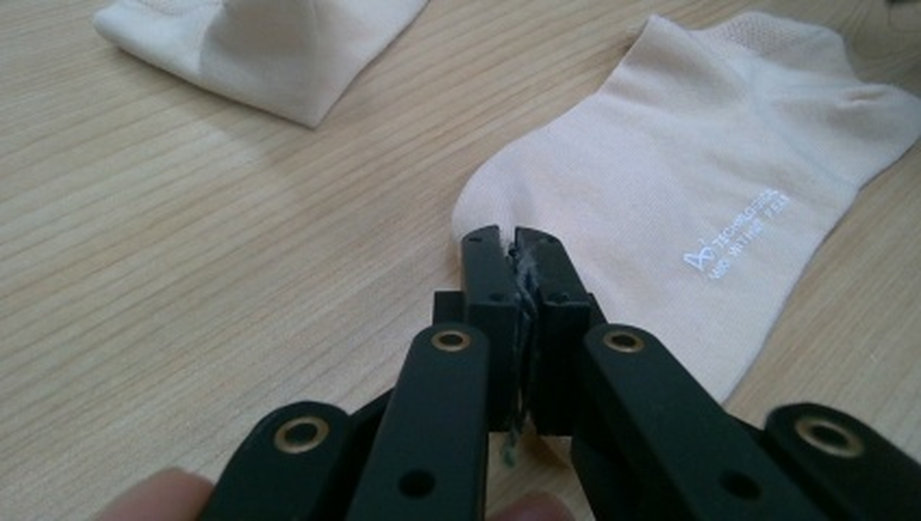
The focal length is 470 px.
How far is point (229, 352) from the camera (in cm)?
10.7
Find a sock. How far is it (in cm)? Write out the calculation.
Pixel: (691, 179)
Endpoints: (592, 95), (808, 255)
Span in pixels = √((808 − 592)² + (255 − 95)²) = 269 px
Real span ≈ 8.0 cm
Distance from the camera = focal length × real span / span in pixels = 470 × 8.0 / 269 = 14.0 cm
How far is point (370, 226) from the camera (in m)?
0.127
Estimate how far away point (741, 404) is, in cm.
10.8
